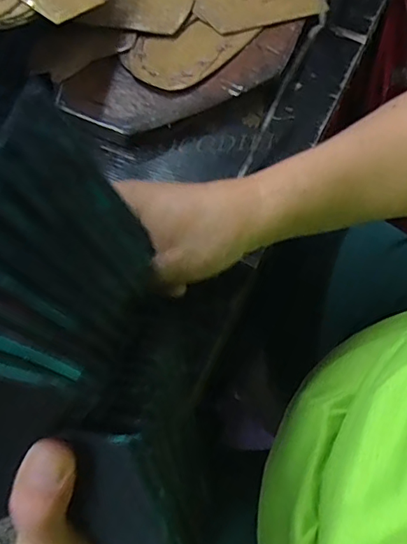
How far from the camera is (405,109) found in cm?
29.7

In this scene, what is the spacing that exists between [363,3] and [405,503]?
393mm

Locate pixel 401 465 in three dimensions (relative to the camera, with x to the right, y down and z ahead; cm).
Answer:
(9.9, 9.7, 25.5)

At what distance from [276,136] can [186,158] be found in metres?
0.07

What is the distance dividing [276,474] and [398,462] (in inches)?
5.13

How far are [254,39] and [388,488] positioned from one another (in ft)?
1.07

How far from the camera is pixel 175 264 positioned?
271mm

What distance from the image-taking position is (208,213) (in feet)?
0.88

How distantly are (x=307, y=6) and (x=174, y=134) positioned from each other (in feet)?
0.48

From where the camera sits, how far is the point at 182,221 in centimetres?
26.6

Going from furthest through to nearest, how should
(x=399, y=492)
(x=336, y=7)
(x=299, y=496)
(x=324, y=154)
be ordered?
(x=336, y=7) → (x=299, y=496) → (x=324, y=154) → (x=399, y=492)

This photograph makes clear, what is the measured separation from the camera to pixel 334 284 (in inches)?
18.46

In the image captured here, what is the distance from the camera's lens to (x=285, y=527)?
1.133ft

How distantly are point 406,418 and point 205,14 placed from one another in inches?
12.81

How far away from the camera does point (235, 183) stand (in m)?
0.28

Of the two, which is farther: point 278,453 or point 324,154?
point 278,453

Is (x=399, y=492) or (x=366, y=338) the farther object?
(x=366, y=338)

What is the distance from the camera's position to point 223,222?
26.8cm

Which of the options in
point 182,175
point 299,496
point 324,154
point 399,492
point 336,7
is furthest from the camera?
point 336,7

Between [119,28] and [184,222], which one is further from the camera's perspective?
[119,28]

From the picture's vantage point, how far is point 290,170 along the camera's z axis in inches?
11.25

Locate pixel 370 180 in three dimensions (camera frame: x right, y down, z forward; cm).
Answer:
(9.7, -5.3, 29.2)

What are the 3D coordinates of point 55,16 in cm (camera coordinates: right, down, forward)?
(-8.7, -15.1, 29.8)
